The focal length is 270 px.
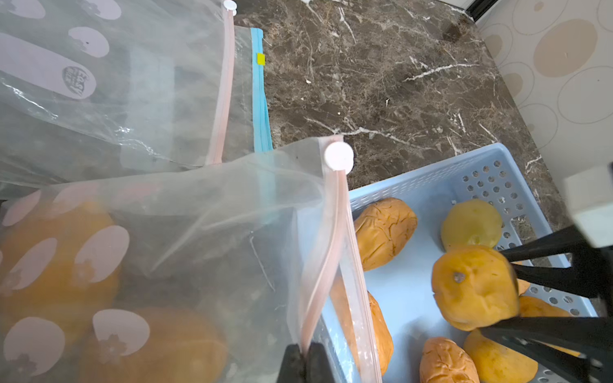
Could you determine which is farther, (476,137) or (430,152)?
(476,137)

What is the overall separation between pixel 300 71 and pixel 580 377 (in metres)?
0.38

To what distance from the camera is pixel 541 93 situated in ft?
2.13

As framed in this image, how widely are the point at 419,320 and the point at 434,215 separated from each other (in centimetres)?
13.8

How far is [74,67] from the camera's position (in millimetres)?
203

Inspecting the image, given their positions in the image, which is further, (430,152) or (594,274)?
(430,152)

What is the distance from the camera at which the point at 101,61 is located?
216mm

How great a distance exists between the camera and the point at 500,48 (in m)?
0.72

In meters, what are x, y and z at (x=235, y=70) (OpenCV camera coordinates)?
(-0.082, -0.131, 0.324)

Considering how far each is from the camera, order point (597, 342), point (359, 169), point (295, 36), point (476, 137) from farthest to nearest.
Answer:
point (476, 137), point (295, 36), point (359, 169), point (597, 342)

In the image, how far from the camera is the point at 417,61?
0.52 m

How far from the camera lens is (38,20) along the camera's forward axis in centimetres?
19.8

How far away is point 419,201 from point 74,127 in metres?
0.38

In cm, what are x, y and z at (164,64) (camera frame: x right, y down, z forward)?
(-13.0, -10.8, 25.3)

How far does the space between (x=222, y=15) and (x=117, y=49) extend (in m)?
0.14

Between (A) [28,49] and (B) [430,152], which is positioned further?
(B) [430,152]

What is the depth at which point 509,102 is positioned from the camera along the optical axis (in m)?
0.62

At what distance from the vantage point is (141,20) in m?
0.25

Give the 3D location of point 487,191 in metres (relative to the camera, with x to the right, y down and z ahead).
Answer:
(0.255, 0.001, 0.389)

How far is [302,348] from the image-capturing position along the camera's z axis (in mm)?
89

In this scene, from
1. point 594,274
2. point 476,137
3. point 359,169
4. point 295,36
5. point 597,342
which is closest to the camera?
point 597,342

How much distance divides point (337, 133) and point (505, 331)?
0.850ft

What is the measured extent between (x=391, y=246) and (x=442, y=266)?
0.197 ft
